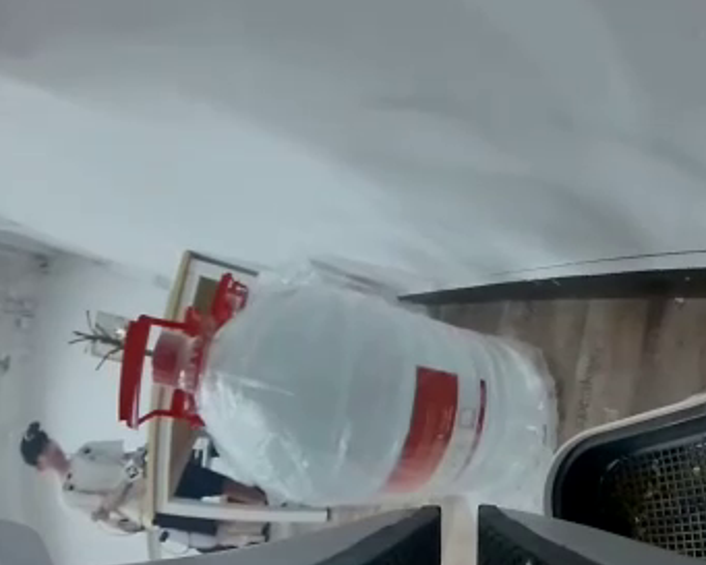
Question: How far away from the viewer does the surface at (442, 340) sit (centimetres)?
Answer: Roughly 35.9cm.

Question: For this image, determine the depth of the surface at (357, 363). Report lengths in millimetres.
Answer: Roughly 304mm.

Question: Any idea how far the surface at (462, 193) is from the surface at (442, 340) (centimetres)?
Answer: Roughly 17.1cm.

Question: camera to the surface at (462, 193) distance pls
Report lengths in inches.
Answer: Roughly 11.5in.

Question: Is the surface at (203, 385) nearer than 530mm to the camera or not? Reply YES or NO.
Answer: YES.

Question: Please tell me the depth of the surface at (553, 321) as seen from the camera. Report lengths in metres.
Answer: Roughly 0.417m.

